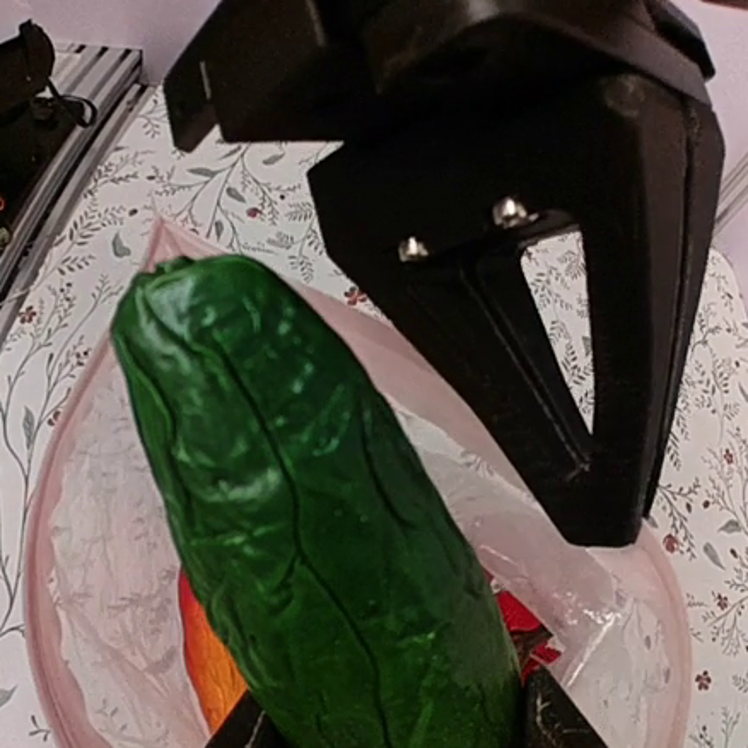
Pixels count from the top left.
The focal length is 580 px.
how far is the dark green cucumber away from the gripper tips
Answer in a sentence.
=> From the fingertips, the distance to the dark green cucumber comes to 1.8 in.
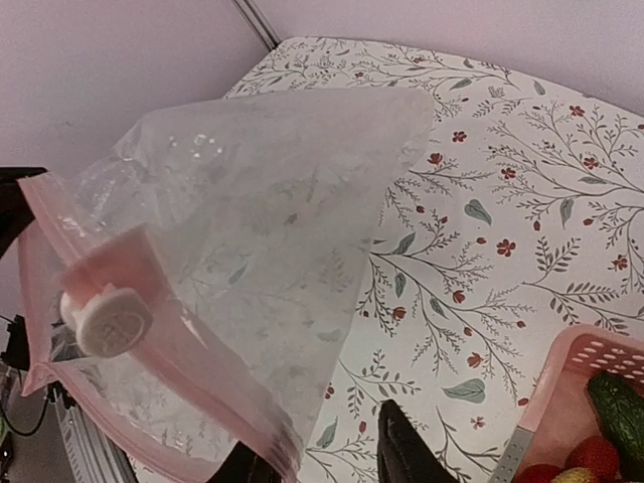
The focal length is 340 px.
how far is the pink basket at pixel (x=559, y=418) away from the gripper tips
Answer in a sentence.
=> From the fingertips, the distance to the pink basket comes to 8.1 in.
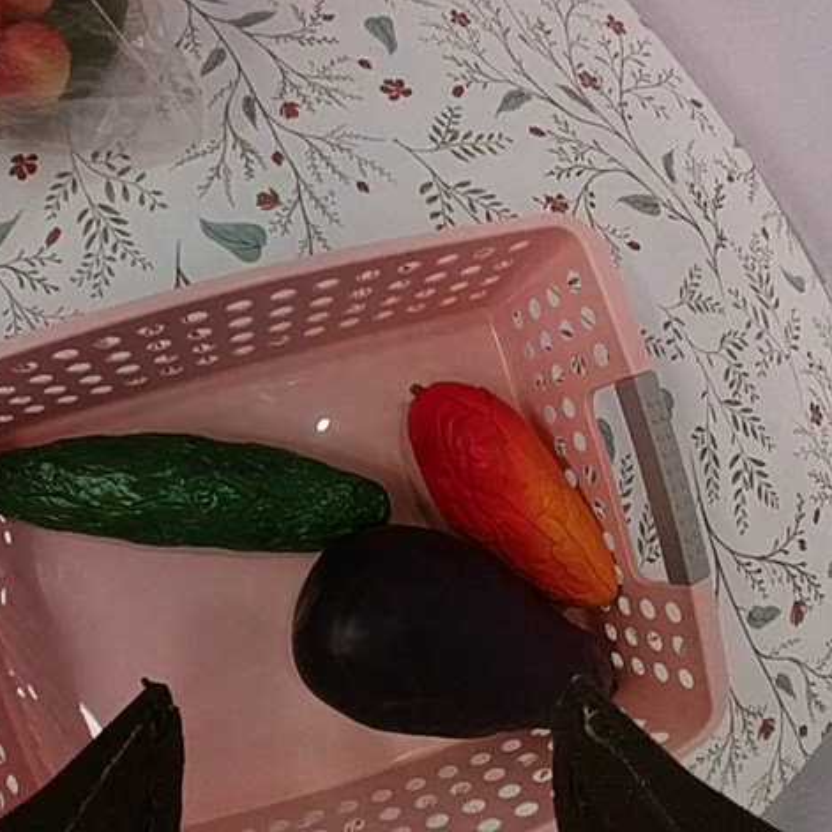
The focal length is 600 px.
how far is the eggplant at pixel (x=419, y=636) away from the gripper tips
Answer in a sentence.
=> From the fingertips, the distance to the eggplant at pixel (x=419, y=636) comes to 3.9 in.
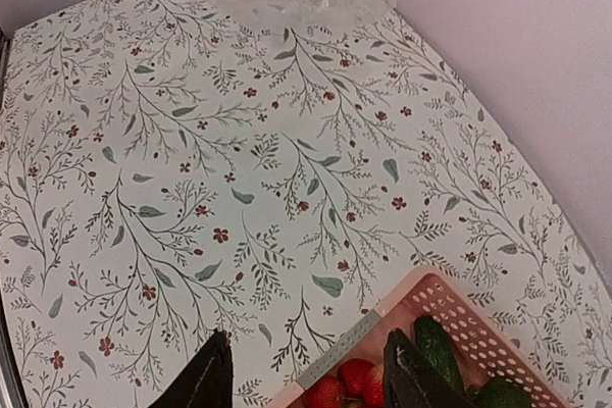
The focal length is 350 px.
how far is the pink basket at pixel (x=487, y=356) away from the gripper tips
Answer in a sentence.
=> From the fingertips, the distance to the pink basket comes to 10.7 in.
